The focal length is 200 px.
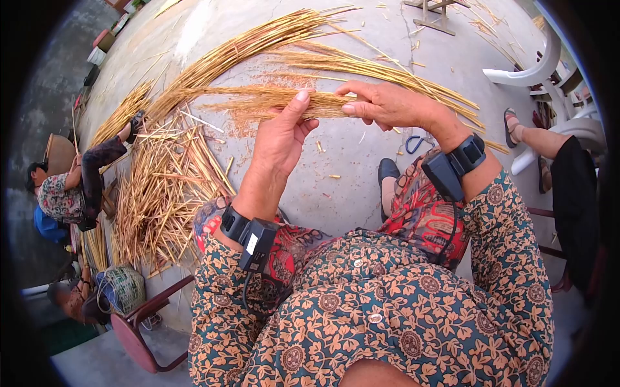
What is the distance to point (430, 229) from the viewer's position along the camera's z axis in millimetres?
300

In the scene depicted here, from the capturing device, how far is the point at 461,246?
27.9 centimetres

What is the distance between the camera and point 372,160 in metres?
0.692

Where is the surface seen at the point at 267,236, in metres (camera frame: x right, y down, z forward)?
(-0.048, 0.041, 0.221)

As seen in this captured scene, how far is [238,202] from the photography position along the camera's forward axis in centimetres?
25.0

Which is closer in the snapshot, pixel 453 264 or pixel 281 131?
pixel 281 131

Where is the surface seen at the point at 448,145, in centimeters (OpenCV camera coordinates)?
(17.4, -7.1, 19.9)

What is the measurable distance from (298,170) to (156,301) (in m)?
0.883

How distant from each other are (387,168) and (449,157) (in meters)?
0.470

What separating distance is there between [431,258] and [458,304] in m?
0.177

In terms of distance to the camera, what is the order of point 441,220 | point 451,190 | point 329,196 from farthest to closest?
point 329,196
point 441,220
point 451,190

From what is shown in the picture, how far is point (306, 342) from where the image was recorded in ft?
0.561

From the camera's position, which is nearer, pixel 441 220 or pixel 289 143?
pixel 289 143

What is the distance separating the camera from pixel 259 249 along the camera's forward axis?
22.5cm

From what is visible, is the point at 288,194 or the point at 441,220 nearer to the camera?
the point at 441,220

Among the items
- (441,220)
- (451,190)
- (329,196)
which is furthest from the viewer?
(329,196)

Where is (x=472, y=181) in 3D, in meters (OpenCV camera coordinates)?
(0.214, -0.026, 0.197)

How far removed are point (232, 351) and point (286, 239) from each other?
259mm

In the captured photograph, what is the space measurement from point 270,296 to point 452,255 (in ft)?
1.156

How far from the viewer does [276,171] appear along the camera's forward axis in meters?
0.251

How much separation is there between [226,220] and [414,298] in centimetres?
25.2

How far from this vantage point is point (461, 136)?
0.184 meters

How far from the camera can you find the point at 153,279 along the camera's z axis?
810 mm
